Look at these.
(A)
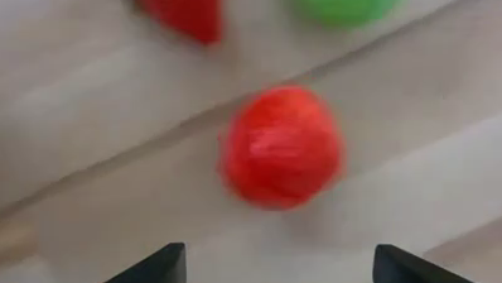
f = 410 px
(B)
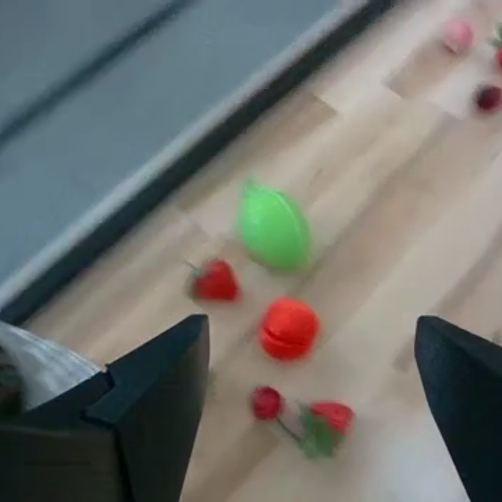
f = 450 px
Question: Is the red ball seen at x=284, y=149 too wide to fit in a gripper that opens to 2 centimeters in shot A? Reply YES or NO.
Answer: YES

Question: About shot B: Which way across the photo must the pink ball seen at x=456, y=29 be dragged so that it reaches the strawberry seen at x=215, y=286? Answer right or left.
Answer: Left

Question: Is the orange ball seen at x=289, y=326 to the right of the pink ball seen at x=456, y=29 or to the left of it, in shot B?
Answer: Left

